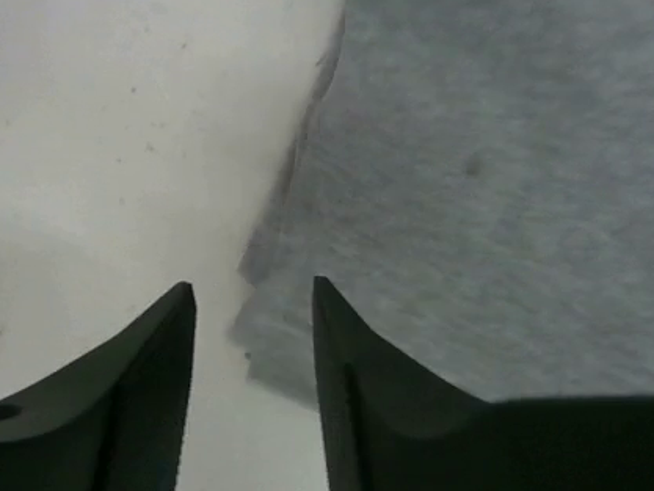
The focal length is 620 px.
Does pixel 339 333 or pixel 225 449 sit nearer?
pixel 339 333

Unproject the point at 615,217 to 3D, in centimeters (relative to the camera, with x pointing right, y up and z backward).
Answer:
(8.5, 0.9, -18.9)

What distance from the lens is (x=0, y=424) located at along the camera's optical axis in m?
0.066

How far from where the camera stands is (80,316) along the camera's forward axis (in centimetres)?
26.6

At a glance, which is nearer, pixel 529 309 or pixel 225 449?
pixel 529 309

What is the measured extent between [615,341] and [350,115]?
0.106m

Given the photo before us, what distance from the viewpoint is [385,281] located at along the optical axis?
0.211 m

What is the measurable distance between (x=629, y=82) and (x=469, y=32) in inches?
1.85

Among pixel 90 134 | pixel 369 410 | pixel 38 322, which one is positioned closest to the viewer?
pixel 369 410

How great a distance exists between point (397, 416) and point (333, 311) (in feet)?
0.167

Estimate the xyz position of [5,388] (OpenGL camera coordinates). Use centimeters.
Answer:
(-15.5, -6.9, -28.7)

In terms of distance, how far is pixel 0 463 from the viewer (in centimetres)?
4.7

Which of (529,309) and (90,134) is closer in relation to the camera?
(529,309)

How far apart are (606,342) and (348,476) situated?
0.133 metres

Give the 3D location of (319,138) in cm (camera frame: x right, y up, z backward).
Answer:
(-0.3, 3.6, -20.8)

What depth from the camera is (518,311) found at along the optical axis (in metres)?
0.203

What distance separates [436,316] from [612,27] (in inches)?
3.98

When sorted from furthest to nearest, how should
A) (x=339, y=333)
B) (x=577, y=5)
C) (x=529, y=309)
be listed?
(x=529, y=309)
(x=577, y=5)
(x=339, y=333)

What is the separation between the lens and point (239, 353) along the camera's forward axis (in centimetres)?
24.7

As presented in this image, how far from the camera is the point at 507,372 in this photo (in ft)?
0.673

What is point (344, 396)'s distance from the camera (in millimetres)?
90

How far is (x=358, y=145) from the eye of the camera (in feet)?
0.673

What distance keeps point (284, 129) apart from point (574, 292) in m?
0.111
